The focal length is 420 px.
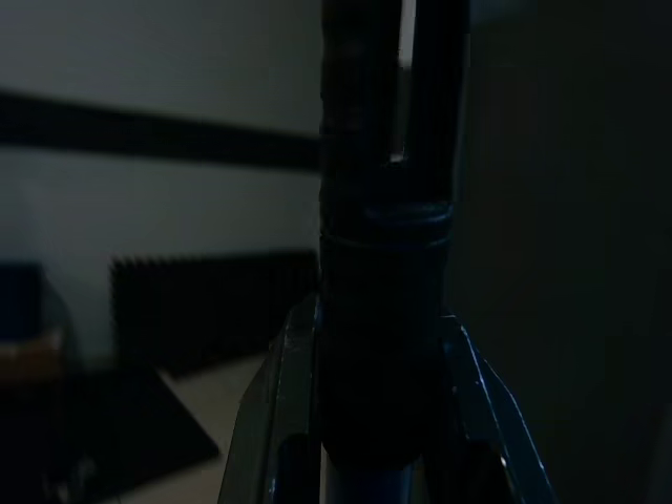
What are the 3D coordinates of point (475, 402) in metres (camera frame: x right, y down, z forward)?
(0.022, 0.024, 0.065)

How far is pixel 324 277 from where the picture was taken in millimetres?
71

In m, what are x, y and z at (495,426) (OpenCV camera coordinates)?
(0.024, 0.026, 0.062)

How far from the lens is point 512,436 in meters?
0.063

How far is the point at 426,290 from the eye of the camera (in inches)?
2.62

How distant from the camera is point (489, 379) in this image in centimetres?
7.1

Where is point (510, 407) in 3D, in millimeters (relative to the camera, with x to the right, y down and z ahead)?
(29, 26, 68)

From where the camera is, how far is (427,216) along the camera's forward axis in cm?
6.2

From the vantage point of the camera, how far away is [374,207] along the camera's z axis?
6.1 centimetres

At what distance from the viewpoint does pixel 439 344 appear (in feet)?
0.242

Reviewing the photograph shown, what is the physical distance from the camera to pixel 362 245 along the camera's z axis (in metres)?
0.063

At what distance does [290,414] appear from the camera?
65 millimetres
